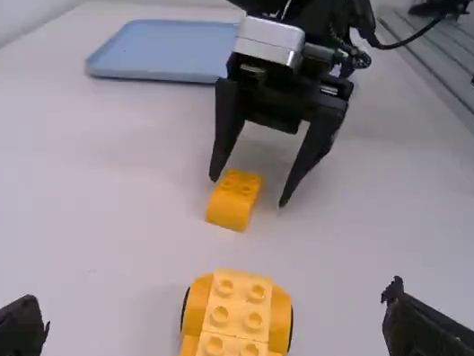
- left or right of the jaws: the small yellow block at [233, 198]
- Right
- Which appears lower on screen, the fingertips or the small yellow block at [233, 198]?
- The fingertips
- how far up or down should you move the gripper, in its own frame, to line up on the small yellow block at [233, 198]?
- 5.3 cm down
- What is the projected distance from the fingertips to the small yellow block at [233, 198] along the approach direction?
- 16.6 cm
